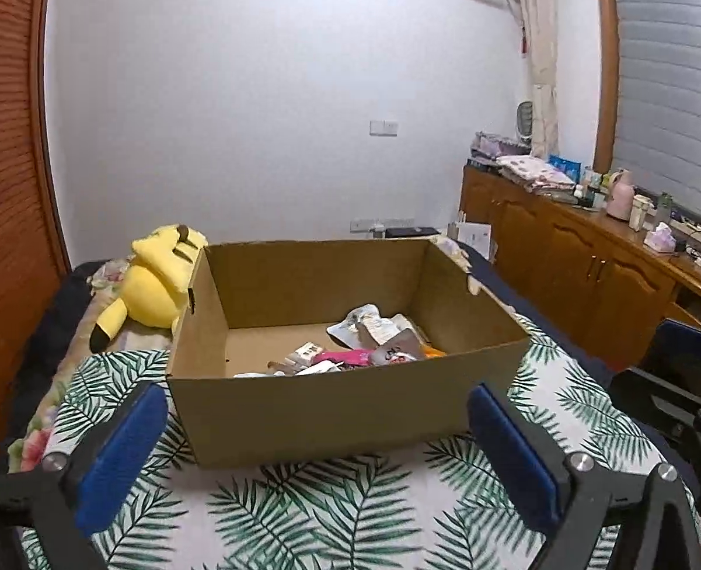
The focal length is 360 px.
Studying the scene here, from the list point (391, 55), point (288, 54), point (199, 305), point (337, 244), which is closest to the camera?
point (199, 305)

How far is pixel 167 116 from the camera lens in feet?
5.17

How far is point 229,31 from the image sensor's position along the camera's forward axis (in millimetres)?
1450

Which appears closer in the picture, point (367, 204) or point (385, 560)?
point (385, 560)

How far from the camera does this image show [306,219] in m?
2.11

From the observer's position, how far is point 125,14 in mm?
1199

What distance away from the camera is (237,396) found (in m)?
0.24

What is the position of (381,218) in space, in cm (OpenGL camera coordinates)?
(19.9, 42.2, -224.8)

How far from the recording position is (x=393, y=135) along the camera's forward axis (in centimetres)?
200.0

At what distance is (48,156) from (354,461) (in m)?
2.14

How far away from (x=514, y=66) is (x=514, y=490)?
2670 mm

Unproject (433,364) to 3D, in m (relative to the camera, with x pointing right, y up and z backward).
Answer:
(0.065, -0.061, -0.268)

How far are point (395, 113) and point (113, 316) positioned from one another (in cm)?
183.2

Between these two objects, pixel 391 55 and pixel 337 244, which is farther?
pixel 391 55

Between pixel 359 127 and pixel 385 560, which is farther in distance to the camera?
pixel 359 127

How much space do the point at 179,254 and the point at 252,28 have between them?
54.02 inches

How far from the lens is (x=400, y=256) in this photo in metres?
0.49

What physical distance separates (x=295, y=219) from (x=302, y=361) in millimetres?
1778

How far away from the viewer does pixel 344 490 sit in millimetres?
282

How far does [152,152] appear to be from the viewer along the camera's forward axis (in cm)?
163.8

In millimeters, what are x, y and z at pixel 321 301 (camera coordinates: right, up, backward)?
(-40, -22, -490)

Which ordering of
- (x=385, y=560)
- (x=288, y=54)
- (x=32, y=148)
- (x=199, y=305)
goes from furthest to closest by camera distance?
1. (x=288, y=54)
2. (x=32, y=148)
3. (x=199, y=305)
4. (x=385, y=560)
